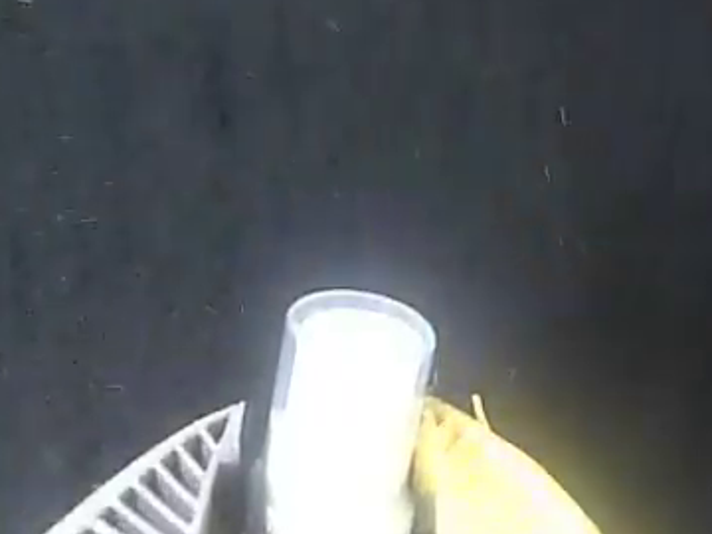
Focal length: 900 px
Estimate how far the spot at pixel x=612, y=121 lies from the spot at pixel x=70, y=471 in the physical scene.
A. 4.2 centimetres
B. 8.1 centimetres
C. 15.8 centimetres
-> C
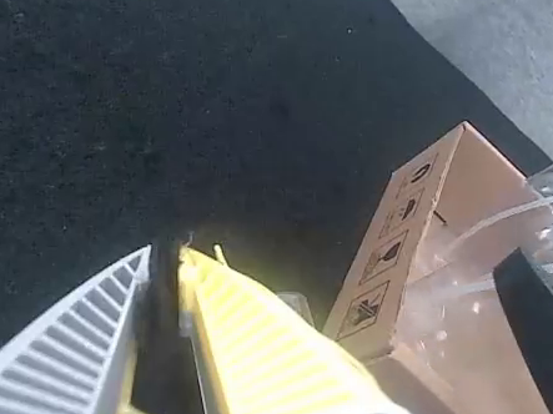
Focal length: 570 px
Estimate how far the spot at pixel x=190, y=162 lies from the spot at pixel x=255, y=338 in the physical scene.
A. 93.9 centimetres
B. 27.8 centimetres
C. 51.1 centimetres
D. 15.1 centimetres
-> D
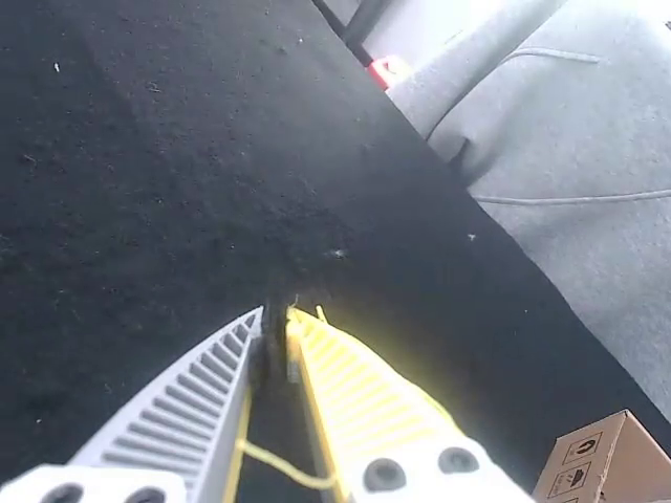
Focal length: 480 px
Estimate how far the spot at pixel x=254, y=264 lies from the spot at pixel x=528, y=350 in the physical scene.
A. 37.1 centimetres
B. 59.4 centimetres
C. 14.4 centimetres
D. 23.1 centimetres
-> D
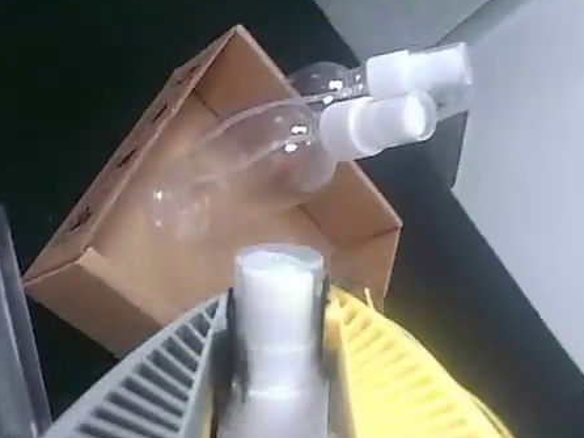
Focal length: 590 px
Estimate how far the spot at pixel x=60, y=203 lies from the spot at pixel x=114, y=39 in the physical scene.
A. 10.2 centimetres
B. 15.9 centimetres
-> A
